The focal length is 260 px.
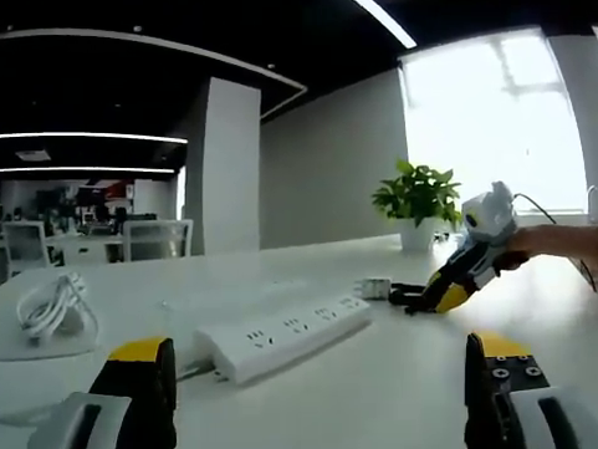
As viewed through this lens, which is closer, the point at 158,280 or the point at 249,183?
the point at 158,280

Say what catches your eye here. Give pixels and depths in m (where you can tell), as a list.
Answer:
- potted plant (417, 198): 0.882 m
- small white charger (374, 289): 0.406 m
- white power strip (287, 335): 0.236 m
- white desk (377, 417): 0.140 m
- coiled white cable (51, 306)

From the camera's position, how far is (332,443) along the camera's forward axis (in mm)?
120

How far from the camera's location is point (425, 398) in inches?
5.88

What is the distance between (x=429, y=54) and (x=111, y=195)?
5.872 metres

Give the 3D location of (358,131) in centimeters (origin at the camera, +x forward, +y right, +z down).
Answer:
(272.2, 65.0, -102.7)

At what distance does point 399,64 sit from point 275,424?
307.5 centimetres

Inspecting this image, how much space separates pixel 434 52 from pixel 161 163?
5402mm

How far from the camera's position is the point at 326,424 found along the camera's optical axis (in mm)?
139

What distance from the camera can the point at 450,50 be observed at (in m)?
1.897

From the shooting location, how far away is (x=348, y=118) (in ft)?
9.221

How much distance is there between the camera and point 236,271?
0.690 metres

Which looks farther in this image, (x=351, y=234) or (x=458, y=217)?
(x=351, y=234)

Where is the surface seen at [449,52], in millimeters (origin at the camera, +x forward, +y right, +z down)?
(1917, 1492, -1738)

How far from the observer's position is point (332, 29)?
81.07 inches

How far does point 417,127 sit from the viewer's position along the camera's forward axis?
91.32 inches

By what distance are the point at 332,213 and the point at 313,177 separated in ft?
1.781
